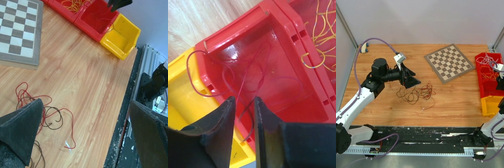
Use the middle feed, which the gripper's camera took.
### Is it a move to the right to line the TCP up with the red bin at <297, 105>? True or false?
True

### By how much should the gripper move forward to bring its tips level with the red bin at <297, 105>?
6cm

